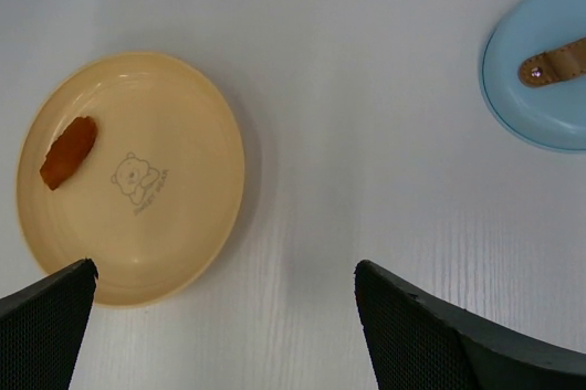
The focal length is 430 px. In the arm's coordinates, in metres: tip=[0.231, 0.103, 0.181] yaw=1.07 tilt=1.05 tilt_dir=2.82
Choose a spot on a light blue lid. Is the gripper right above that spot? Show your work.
Light blue lid: pixel (542, 64)
Spot straight below the gripper: (295, 267)
Gap right in the image ≈ 0.153 m
Gap up in the image ≈ 0.118 m
Image right, in the arm's axes = (cos(yaw), sin(yaw)) = (cos(1.07), sin(1.07)) = (0.480, 0.877)
Image up, in the arm's axes = (-sin(yaw), cos(yaw)) = (-0.877, 0.480)
Move = gap right × image right + gap up × image up = 0.153 × (0.480, 0.877) + 0.118 × (-0.877, 0.480) = (-0.030, 0.191) m
Goal = tip + move = (0.231, 0.103) + (-0.030, 0.191) = (0.201, 0.294) m
Length of the move = √((-0.030)² + 0.191²) = 0.193 m
Lined up (within 0.02 m)? 0.193 ≥ 0.02, so no
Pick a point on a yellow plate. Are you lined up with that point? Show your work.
Yellow plate: pixel (177, 235)
Spot straight below the gripper: (295, 267)
Gap right in the image ≈ -0.090 m
Gap up in the image ≈ 0.024 m
Image right, in the arm's axes = (cos(yaw), sin(yaw)) = (cos(1.07), sin(1.07)) = (0.480, 0.877)
Image up, in the arm's axes = (-sin(yaw), cos(yaw)) = (-0.877, 0.480)
Move = gap right × image right + gap up × image up = -0.090 × (0.480, 0.877) + 0.024 × (-0.877, 0.480) = (-0.064, -0.067) m
Goal = tip + move = (0.231, 0.103) + (-0.064, -0.067) = (0.167, 0.036) m
Length of the move = √((-0.064)² + (-0.067)²) = 0.093 m
Lined up (within 0.02 m)? 0.093 ≥ 0.02, so no
